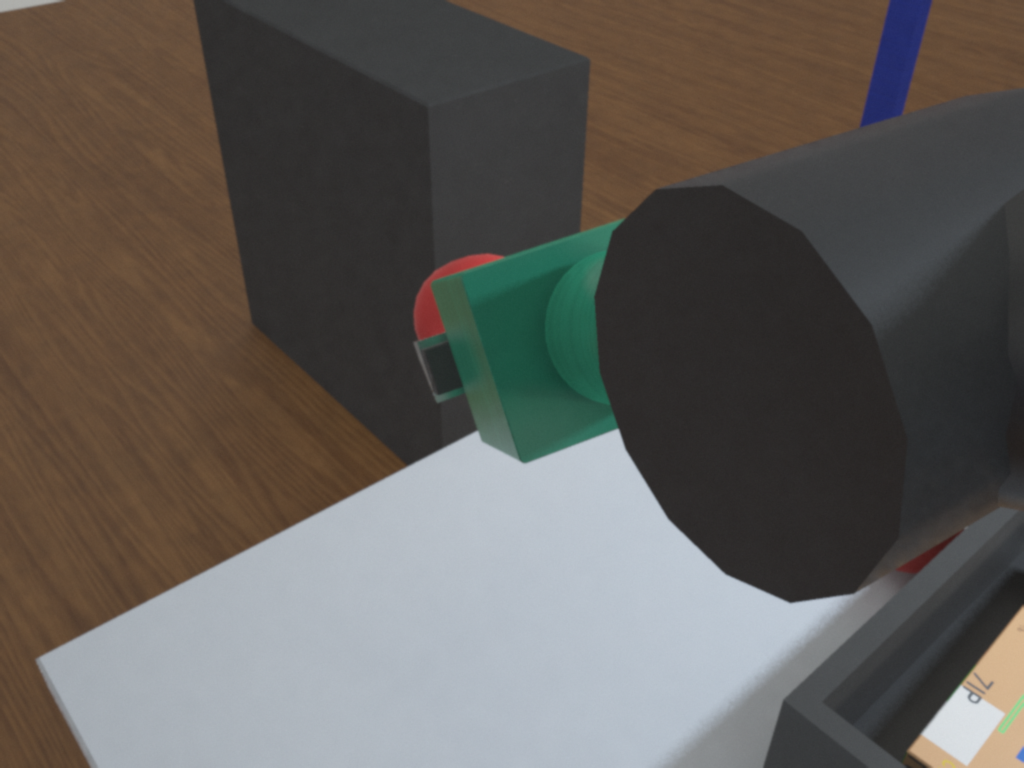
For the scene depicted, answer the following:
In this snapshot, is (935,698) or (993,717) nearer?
(993,717)

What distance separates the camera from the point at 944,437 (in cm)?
12.5

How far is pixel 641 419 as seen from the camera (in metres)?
0.171

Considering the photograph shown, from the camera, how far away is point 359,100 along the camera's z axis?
1.469 meters

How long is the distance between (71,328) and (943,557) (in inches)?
82.27

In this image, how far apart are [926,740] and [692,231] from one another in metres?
0.401

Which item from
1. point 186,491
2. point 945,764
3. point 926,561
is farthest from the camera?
point 186,491

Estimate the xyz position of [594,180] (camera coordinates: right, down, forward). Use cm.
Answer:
(23.7, -58.6, 283.1)

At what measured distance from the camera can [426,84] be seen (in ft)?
4.559

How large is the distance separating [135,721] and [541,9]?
397.7 centimetres

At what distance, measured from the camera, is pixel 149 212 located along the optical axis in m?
2.649

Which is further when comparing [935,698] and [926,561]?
[926,561]

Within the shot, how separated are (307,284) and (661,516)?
1.359 meters

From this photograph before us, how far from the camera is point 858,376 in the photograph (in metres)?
0.124

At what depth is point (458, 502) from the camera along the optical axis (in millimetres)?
666

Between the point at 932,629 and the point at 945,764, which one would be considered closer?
the point at 945,764

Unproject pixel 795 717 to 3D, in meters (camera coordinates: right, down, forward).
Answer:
(0.132, 0.155, 0.457)

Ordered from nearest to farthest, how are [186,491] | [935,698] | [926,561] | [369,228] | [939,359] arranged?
1. [939,359]
2. [935,698]
3. [926,561]
4. [369,228]
5. [186,491]

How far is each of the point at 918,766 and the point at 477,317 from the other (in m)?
0.326

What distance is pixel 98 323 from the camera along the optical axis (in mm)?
2228

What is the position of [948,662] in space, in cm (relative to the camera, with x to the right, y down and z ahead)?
(25.0, 15.9, 56.3)

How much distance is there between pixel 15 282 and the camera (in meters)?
2.362

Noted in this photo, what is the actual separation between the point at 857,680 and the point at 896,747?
0.064 meters
